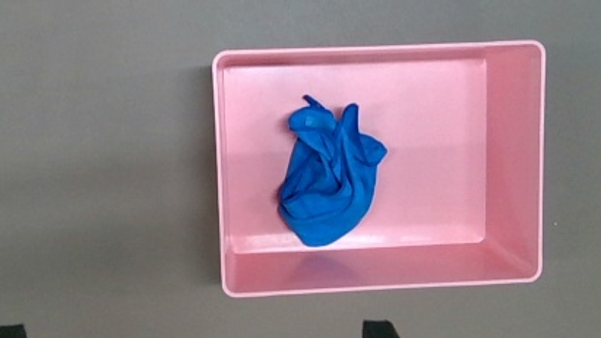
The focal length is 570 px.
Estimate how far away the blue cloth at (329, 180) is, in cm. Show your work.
Real span ≈ 14.4 cm
Opposite edges: (317, 246), (340, 122)
Span in pixels = √((340 - 317)² + (246 - 122)²) = 126 px
Distance from the camera = focal length × real span / span in pixels = 570 × 14.4 / 126 = 65.1 cm
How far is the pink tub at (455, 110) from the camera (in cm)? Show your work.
Real span ≈ 33.6 cm
Opposite edges: (218, 174), (541, 160)
Span in pixels = √((541 - 218)² + (174 - 160)²) = 323 px
Distance from the camera = focal length × real span / span in pixels = 570 × 33.6 / 323 = 59.3 cm
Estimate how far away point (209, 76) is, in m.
0.633
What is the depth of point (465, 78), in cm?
63.9
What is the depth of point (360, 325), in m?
0.666
